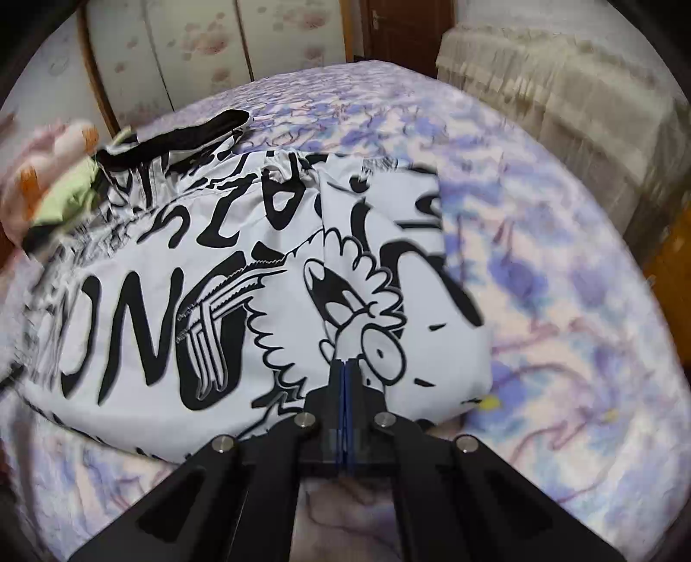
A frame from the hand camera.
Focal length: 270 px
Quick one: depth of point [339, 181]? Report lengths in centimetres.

22.7 centimetres

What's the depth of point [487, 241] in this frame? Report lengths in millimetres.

177 millimetres

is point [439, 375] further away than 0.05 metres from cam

yes

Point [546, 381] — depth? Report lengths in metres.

0.118 metres

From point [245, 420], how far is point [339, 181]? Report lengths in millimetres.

206 millimetres

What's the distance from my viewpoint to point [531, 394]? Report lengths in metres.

0.116 metres

